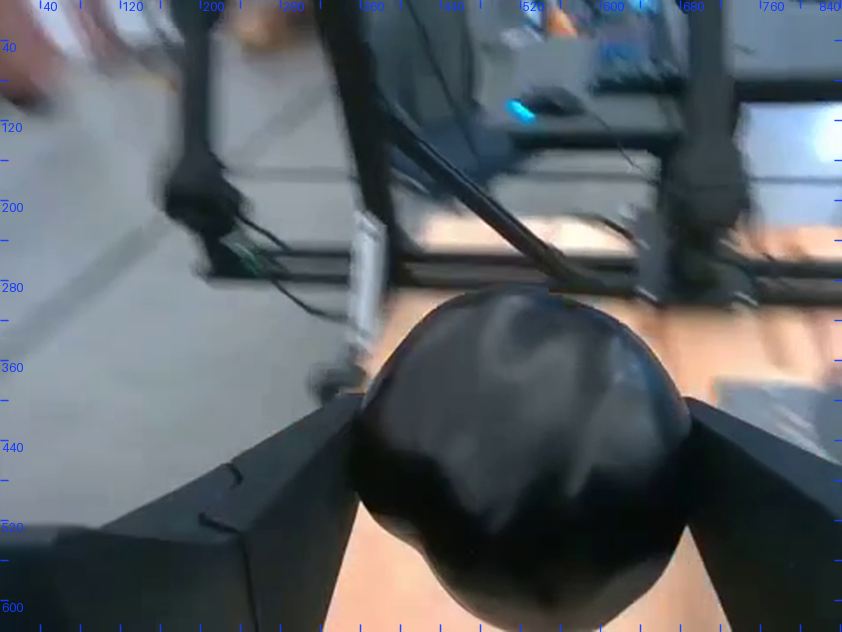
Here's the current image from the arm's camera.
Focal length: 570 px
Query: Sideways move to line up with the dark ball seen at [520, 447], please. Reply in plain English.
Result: Approximately 0.4 centimetres to the left.
